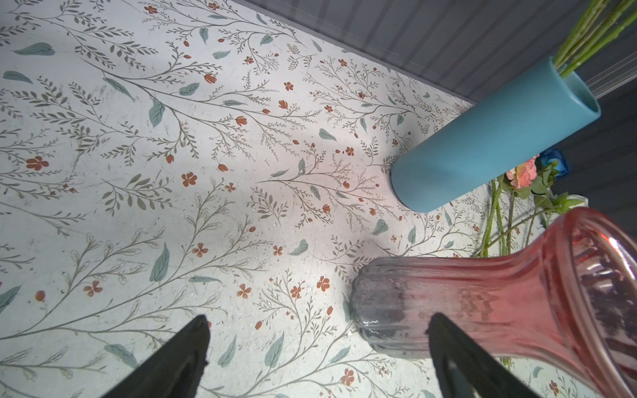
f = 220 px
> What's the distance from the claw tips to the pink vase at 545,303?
approximately 11 centimetres
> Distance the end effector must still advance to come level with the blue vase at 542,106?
approximately 16 centimetres
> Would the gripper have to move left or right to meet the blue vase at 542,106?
right
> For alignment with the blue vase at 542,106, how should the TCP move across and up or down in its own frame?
right by 21 centimetres, up by 7 centimetres
